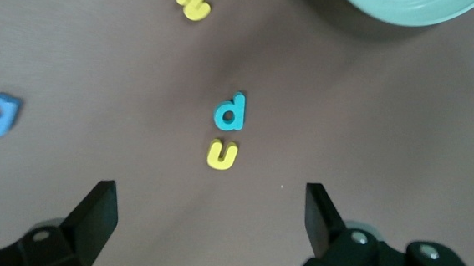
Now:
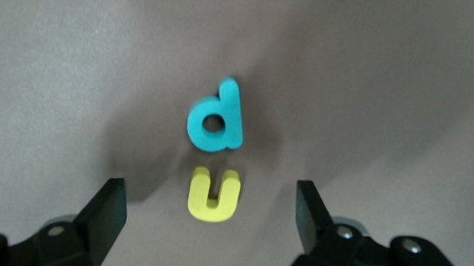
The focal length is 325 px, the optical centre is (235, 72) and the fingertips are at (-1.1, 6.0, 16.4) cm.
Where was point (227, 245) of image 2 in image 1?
[224, 183]
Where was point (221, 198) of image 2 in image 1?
[226, 156]
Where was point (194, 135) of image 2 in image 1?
[217, 121]
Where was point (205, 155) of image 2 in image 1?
[221, 132]
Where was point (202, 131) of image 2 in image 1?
[222, 119]
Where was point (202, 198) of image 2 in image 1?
[215, 155]
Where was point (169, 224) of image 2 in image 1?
[193, 170]
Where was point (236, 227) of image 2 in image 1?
[231, 173]
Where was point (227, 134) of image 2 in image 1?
[235, 122]
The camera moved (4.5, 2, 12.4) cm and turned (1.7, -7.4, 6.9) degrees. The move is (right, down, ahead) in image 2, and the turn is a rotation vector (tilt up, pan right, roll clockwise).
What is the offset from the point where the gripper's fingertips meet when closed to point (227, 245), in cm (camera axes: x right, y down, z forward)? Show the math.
Same point in image 1: (224, 183)
Lens distortion: small
Without the rotation = (224, 183) rotated by (-1.7, 7.4, -6.9) degrees = (280, 193)
Disparity in x = 280 − 227 = 53 px
Pixels from centre = 280 − 235 = 45 px
Depth = (focal length × move right − pixels from centre × move ahead) / disparity = (325 × 4.5 − 45 × 12.4) / 53 = (1462.5 − 558) / 53 = 904.5 / 53 = 17.1 cm
Right of the camera = (x − centre x) × depth / focal length = (227 − 235) × 17.1 / 325 = -0.4 cm
Down from the camera = (y − centre y) × depth / focal length = (245 − 72) × 17.1 / 325 = 9.1 cm
From the fingertips = (right, down, depth) − fingertips = (-0.4, 9.1, 17.1) − (-1.1, 6.0, 16.4) = (0.7, 3.1, 0.7) cm
If I closed now, would that point be between the fingertips? no
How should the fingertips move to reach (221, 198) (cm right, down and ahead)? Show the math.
Same point in image 1: (226, 156)
Lens distortion: small
Without the rotation = (226, 156) rotated by (-1.7, 7.4, -6.9) degrees = (279, 165)
Disparity in x = 279 − 221 = 58 px
Pixels from centre = 279 − 235 = 44 px
Depth = (focal length × move right − pixels from centre × move ahead) / disparity = (325 × 4.5 − 44 × 12.4) / 58 = (1462.5 − 545.6) / 58 = 916.9 / 58 = 15.8 cm
Right of the camera = (x − centre x) × depth / focal length = (221 − 235) × 15.8 / 325 = -0.7 cm
Down from the camera = (y − centre y) × depth / focal length = (198 − 72) × 15.8 / 325 = 6.1 cm
From the fingertips = (right, down, depth) − fingertips = (-0.7, 6.1, 15.8) − (-1.1, 6.0, 16.4) = (0.4, 0.1, -0.6) cm
If I closed now, would that point be between the fingertips? yes
